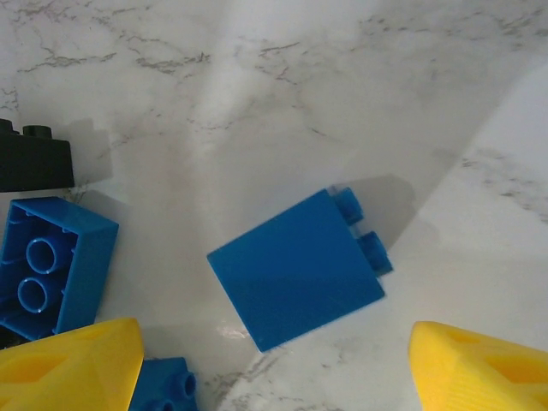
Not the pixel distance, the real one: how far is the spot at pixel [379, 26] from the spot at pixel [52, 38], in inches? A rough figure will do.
Approximately 5 inches.
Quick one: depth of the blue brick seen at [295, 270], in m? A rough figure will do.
It's 0.09 meters away.
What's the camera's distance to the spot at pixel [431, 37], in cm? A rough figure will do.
About 10 centimeters.
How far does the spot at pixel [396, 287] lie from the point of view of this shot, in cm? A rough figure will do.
Depth: 11 centimeters.
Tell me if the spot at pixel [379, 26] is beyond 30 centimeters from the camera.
no
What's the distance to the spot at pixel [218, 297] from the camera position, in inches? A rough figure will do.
Somewhere near 5 inches.
